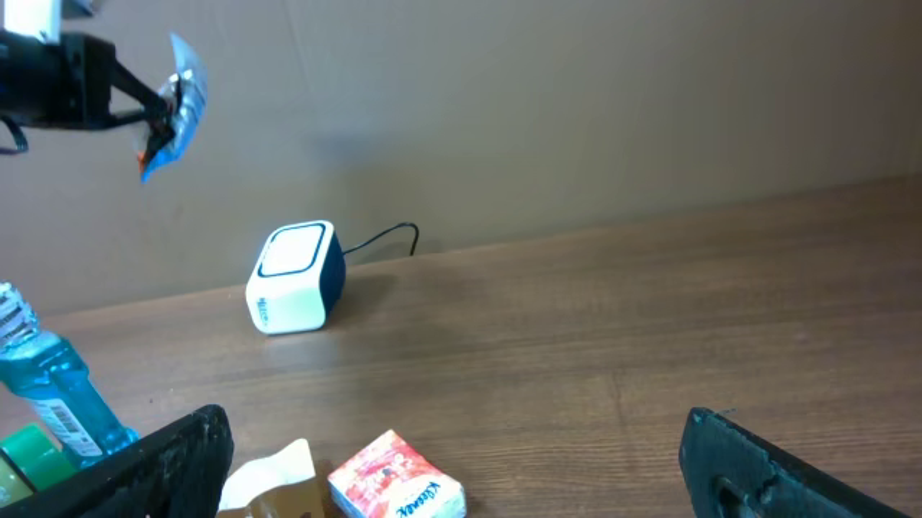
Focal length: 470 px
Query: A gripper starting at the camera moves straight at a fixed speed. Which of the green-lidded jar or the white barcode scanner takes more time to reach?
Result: the white barcode scanner
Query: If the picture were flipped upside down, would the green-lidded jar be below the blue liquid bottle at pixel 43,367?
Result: no
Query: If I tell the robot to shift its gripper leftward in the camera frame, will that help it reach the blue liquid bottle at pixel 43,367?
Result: yes
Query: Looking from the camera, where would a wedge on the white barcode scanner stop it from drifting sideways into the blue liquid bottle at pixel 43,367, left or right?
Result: left
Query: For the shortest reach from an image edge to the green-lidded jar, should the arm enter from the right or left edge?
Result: left
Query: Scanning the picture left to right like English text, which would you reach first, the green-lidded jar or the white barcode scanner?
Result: the green-lidded jar
